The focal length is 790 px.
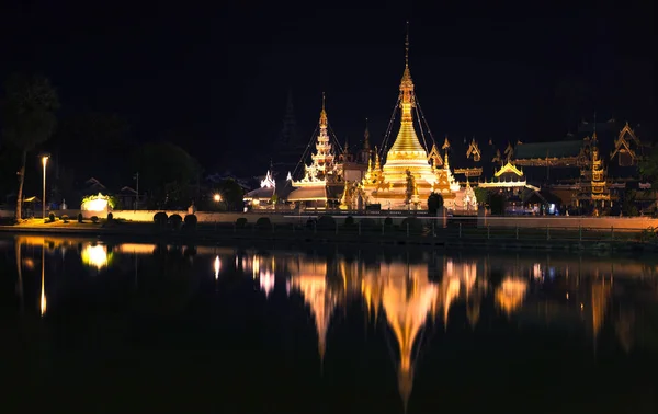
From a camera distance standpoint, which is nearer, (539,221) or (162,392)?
(162,392)

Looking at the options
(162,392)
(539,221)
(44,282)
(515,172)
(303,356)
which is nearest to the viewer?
(162,392)

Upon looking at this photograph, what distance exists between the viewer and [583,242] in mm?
37562

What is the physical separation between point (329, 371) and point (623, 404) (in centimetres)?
428

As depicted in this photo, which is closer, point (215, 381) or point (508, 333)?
point (215, 381)

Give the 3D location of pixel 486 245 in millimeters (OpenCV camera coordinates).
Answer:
(7831, 1937, 39094)

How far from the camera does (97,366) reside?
486 inches

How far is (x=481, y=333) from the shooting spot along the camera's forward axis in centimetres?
1526

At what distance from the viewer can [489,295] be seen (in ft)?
68.0

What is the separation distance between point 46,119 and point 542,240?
143 feet

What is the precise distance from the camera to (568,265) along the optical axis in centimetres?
2984

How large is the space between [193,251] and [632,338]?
2584 cm

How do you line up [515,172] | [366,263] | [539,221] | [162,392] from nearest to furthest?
[162,392], [366,263], [539,221], [515,172]

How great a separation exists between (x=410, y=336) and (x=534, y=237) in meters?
26.8

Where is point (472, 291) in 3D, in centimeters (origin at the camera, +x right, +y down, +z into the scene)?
(390, 231, 2139)

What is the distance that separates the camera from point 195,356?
1311 cm

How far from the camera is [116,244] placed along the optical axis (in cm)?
4294

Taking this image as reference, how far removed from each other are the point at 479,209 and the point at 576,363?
117 ft

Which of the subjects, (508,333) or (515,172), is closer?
(508,333)

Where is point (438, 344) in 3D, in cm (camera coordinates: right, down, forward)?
(198, 249, 1423)

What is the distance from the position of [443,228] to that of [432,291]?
2401 cm

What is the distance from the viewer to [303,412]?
10.2 meters

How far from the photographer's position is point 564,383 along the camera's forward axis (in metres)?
11.5
